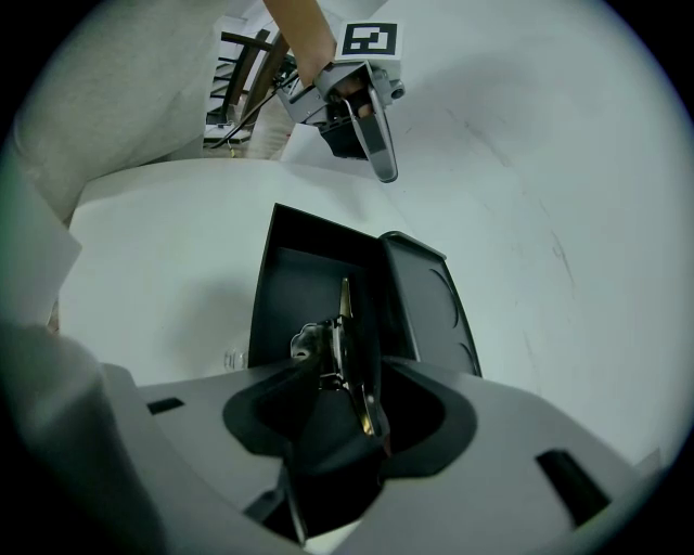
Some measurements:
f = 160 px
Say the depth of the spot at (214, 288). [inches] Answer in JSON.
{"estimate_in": 4.8}
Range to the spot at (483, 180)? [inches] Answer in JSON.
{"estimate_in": 11.0}
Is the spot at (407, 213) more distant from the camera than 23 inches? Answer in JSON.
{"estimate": false}
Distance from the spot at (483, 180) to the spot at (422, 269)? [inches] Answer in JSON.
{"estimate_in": 12.1}
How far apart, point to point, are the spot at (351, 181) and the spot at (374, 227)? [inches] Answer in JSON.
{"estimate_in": 5.7}
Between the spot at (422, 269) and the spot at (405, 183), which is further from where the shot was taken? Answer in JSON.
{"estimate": "spot at (405, 183)"}
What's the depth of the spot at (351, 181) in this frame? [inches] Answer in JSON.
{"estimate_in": 14.4}
